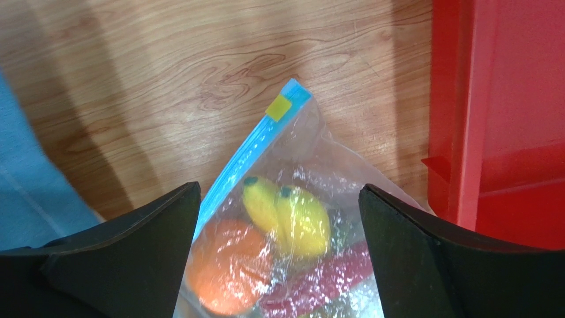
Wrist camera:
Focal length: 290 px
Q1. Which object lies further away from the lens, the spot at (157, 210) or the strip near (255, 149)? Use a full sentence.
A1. Between the spot at (157, 210) and the strip near (255, 149), the object deeper in the scene is the strip near (255, 149).

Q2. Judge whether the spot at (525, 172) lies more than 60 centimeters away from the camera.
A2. no

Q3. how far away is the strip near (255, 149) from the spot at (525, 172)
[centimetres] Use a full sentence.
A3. A string stretched from the spot at (525, 172) to the strip near (255, 149) would measure 27.3 centimeters.

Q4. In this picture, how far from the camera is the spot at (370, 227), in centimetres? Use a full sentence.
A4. The spot at (370, 227) sits 13.3 centimeters from the camera.

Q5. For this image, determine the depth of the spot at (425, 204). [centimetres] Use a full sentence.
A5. The spot at (425, 204) lies at roughly 29.0 centimeters from the camera.

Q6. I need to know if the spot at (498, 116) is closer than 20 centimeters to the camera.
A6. no

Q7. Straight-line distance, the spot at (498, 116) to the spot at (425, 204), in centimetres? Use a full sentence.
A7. Taking depth into account, the spot at (498, 116) and the spot at (425, 204) are 10.4 centimeters apart.

